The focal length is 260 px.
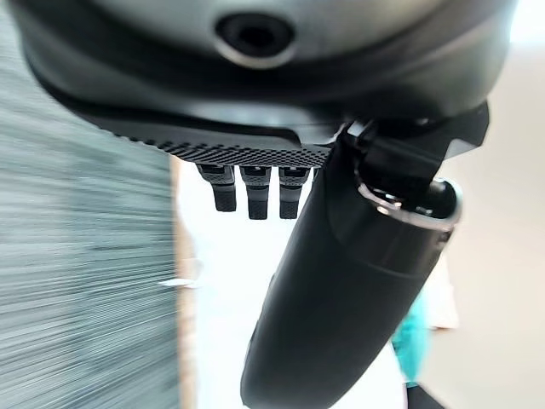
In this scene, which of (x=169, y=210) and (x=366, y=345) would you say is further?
(x=169, y=210)

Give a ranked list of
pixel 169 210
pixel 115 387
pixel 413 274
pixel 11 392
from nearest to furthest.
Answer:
pixel 413 274 < pixel 11 392 < pixel 115 387 < pixel 169 210

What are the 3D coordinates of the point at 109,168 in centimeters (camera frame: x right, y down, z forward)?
(-45.2, -11.8, 66.1)

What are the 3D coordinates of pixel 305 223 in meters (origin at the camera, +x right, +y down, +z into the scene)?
(0.005, 0.002, 0.068)

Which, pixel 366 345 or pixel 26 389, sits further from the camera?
pixel 26 389

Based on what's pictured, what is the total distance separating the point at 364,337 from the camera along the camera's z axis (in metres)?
0.068

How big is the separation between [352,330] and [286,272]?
0.023 meters

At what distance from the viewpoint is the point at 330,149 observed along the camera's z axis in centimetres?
7.2

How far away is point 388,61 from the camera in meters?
0.045

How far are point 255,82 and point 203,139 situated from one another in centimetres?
2.4

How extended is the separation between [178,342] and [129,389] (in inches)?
6.18

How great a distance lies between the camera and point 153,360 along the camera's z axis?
0.681 m

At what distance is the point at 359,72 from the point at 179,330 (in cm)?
86.5

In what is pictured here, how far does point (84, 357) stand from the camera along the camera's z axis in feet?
1.798

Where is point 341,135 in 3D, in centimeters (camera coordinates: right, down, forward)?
(1.5, -2.0, 6.7)

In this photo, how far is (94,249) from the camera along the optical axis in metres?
0.603

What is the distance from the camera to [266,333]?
0.080 meters

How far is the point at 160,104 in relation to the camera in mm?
52

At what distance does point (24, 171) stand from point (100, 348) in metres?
0.409

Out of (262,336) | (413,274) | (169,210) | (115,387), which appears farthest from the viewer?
(169,210)

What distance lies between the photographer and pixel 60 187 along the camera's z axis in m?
0.564

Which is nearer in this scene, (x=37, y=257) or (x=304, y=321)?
(x=304, y=321)

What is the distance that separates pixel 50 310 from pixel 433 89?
716 millimetres
